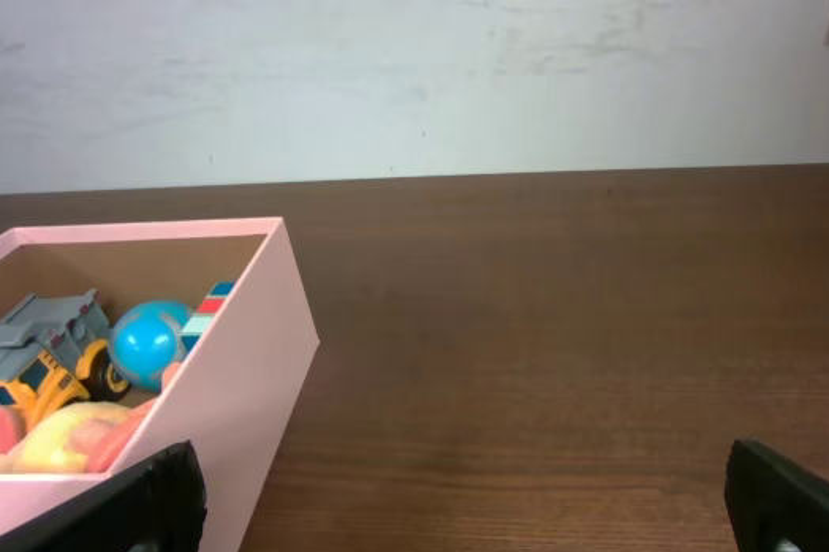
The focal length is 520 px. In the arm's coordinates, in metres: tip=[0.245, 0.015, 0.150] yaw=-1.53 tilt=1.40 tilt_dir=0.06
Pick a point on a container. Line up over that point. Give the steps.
Container: at (219, 397)
Spot straight below the gripper: below the image
Offset right in the image ≈ -0.116 m
Offset up in the image ≈ 0.109 m
Image right, in the arm's axes = (cos(yaw), sin(yaw)) = (cos(-1.53), sin(-1.53)) = (0.041, -0.999)
Image up, in the arm's axes = (-sin(yaw), cos(yaw)) = (0.999, 0.041)
Move = offset right × image right + offset up × image up = -0.116 × (0.041, -0.999) + 0.109 × (0.999, 0.041) = (0.104, 0.120) m
Target = tip + move = (0.245, 0.015) + (0.104, 0.120) = (0.349, 0.135) m
Length of the move = √(0.104² + 0.120²) = 0.159 m
Lined up to begin with (within 0.02 m)? 0.159 ≥ 0.02, so no
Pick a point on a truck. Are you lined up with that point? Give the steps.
Truck: at (21, 355)
Spot straight below the gripper: below the image
Offset right in the image ≈ -0.246 m
Offset up in the image ≈ 0.149 m
Image right, in the arm's axes = (cos(yaw), sin(yaw)) = (cos(-1.53), sin(-1.53)) = (0.041, -0.999)
Image up, in the arm's axes = (-sin(yaw), cos(yaw)) = (0.999, 0.041)
Move = offset right × image right + offset up × image up = -0.246 × (0.041, -0.999) + 0.149 × (0.999, 0.041) = (0.139, 0.252) m
Target = tip + move = (0.245, 0.015) + (0.139, 0.252) = (0.384, 0.267) m
Length of the move = √(0.139² + 0.252²) = 0.288 m
Lined up (within 0.02 m)? 0.288 ≥ 0.02, so no
